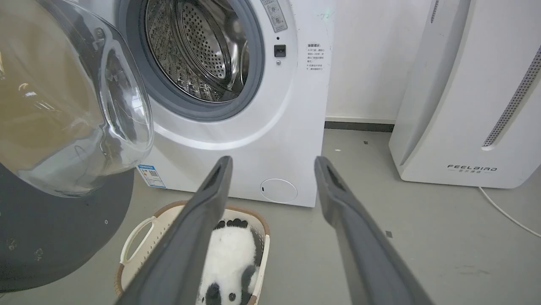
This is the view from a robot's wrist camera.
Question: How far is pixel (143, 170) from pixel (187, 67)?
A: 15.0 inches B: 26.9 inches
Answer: A

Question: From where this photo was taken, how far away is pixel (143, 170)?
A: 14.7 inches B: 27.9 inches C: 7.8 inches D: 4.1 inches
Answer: B

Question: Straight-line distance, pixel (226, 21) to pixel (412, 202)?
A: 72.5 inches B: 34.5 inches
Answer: B

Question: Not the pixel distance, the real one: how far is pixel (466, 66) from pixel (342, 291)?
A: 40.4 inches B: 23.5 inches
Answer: B

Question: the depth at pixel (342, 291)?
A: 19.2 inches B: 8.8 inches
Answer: A

